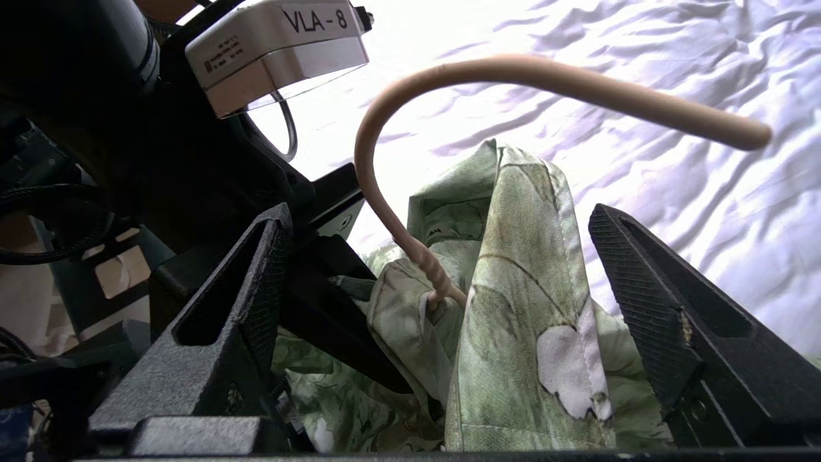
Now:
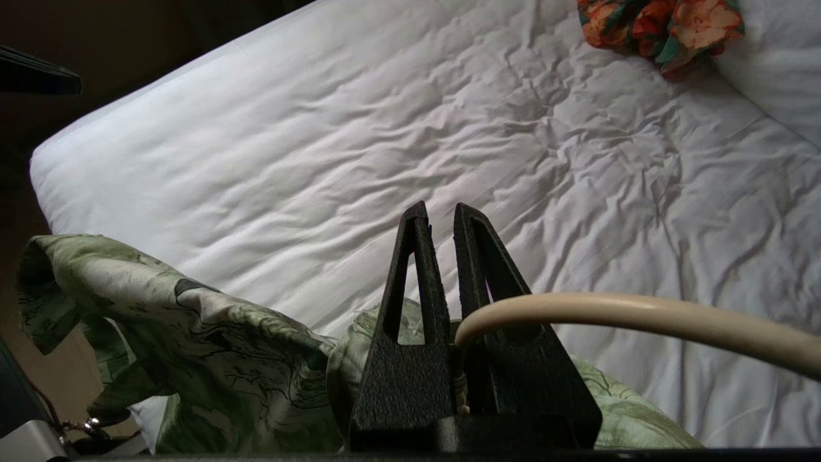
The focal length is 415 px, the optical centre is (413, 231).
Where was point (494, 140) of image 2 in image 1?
[662, 25]
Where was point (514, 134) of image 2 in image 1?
[691, 19]
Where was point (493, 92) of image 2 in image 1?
out of view
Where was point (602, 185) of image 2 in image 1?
[812, 92]
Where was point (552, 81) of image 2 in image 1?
out of view
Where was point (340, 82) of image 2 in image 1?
out of view
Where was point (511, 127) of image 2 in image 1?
[689, 9]
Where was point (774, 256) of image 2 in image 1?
out of view
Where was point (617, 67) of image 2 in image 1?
out of view
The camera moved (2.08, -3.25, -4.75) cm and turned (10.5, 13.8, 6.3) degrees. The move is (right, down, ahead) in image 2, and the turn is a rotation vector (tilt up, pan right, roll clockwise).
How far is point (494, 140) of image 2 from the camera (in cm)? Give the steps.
Same point in image 1: (662, 25)
Lens distortion: small
With the camera's turn undone = (662, 25) rotated by (-10.5, -13.8, -6.3) degrees = (514, 111)
Parallax in y = 111 - 140 = -29 px
Pixels from centre = 111 - 231 = -120 px
Depth = (focal length × move down - pixels from centre × move ahead) / parallax = (415 × (-3.25) - (-120) × (-4.75)) / (-29) = (-1348.75 - 570) / (-29) = -1918.75 / (-29) = 66.2 cm
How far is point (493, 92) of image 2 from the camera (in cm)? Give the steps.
Same point in image 1: out of view, so can't triangulate
Depth by eye ≈ 69.7 cm
